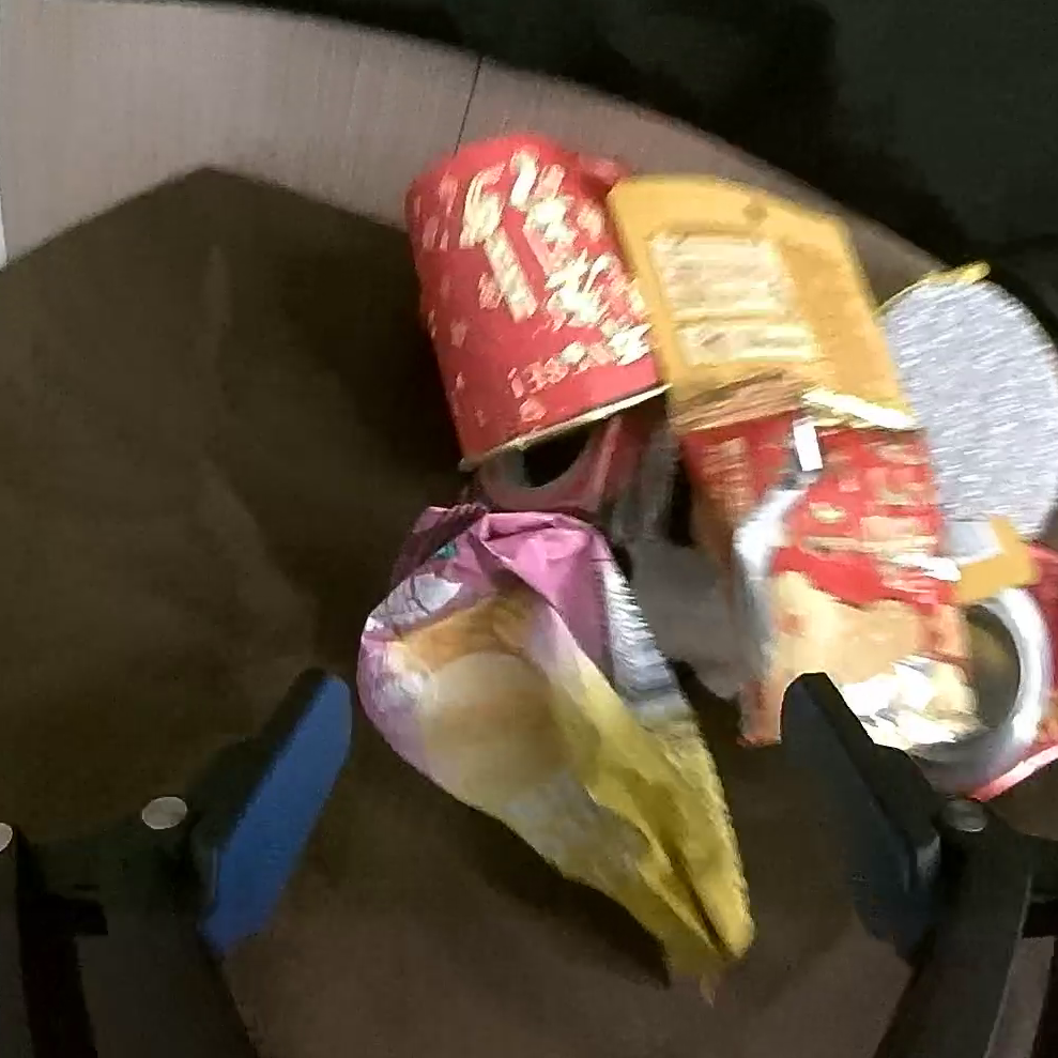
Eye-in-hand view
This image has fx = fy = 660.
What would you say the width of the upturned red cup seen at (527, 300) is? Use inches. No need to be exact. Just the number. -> 2
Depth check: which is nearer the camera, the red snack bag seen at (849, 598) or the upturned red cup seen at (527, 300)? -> red snack bag
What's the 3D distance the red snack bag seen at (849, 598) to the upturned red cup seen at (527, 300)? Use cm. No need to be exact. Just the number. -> 11
